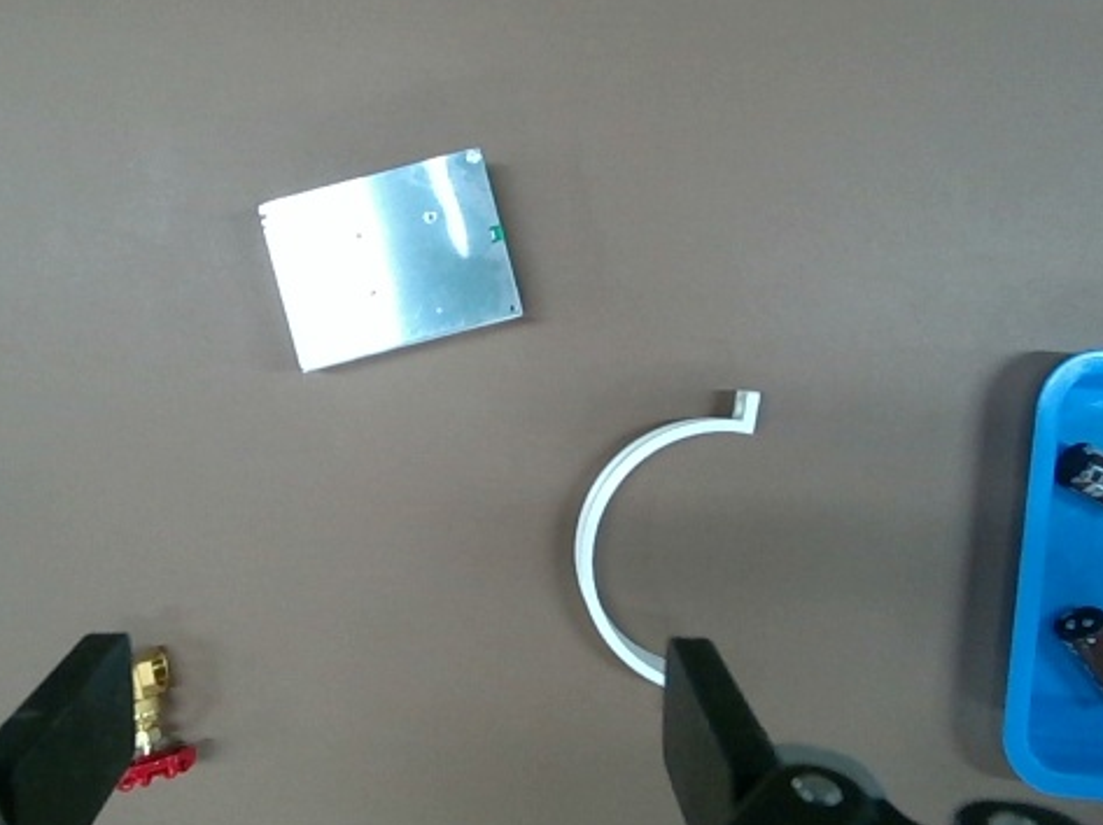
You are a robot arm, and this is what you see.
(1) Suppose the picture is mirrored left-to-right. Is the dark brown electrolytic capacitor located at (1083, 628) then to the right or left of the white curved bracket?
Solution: Left
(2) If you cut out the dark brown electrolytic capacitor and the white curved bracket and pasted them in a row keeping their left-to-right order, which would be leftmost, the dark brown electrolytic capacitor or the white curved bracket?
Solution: The white curved bracket
